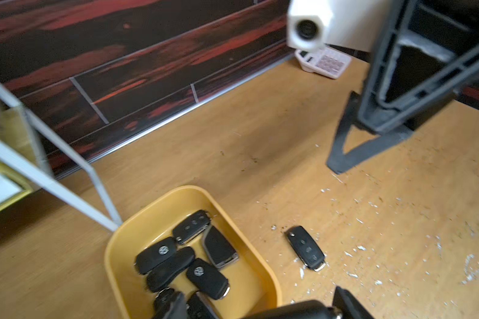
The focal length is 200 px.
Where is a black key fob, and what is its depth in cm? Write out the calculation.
Pixel: (203, 275)
Endpoints: (192, 264), (225, 295)
Apparent size = √((225 - 192)² + (295 - 264)²) = 45 px
True size ≈ 6.6 cm
Depth = focal length × true size / apparent size = 200 × 6.6 / 45 = 29.3 cm
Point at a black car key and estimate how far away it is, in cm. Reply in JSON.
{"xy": [197, 222], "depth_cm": 35.1}
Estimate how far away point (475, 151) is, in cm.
41.9
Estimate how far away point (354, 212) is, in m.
0.363
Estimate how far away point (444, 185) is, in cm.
38.0
